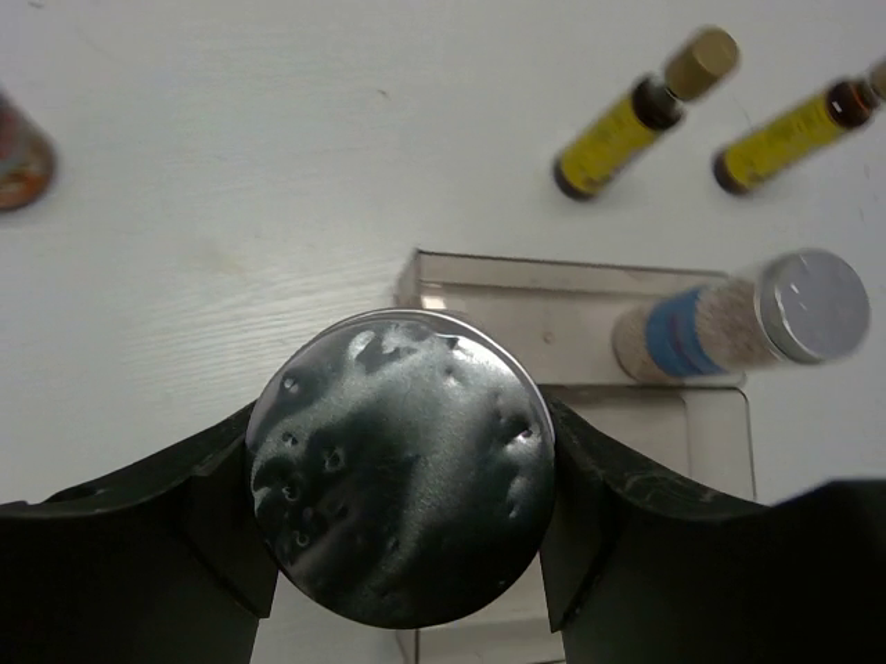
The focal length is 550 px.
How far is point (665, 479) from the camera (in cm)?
8.3
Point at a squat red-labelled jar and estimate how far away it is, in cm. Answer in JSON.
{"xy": [25, 151], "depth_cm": 29.4}
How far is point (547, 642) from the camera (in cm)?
36.6
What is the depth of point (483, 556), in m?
0.098
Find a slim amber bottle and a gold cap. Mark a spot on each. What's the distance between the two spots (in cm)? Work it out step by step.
Slim amber bottle: at (647, 111), depth ≈ 32.2 cm
Gold cap: at (709, 56), depth ≈ 28.0 cm
Gap across the image ≈ 2.0 cm
Depth gap = 32.2 - 28.0 = 4.2 cm
Distance = sqrt(gap across the image^2 + depth gap^2) = sqrt(2.0^2 + 4.2^2) = 4.7 cm
